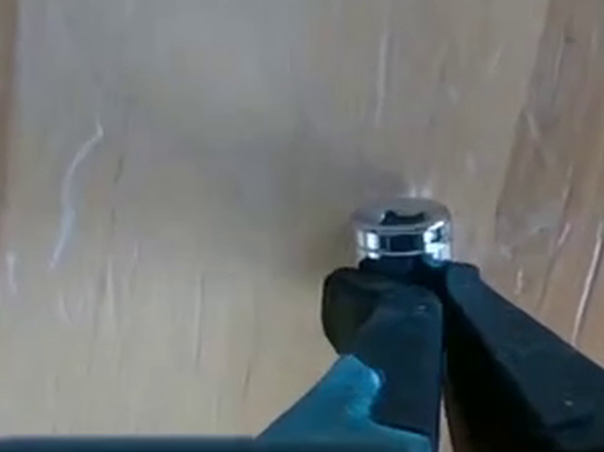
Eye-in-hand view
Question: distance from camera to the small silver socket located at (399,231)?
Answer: 0.105 meters

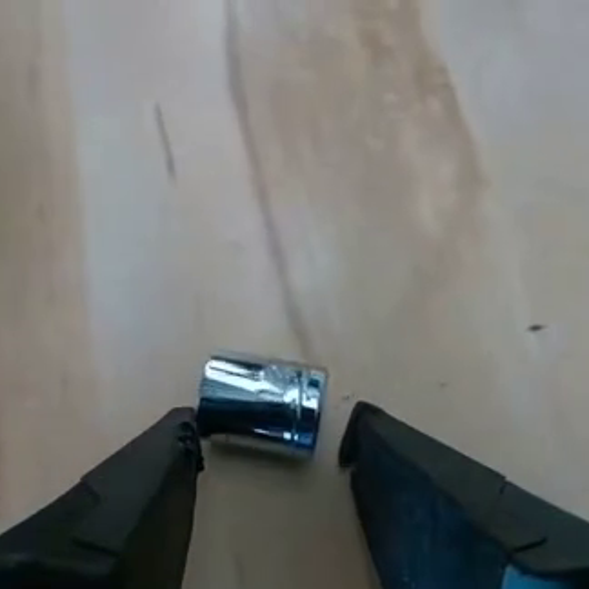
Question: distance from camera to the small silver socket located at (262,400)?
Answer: 0.100 meters

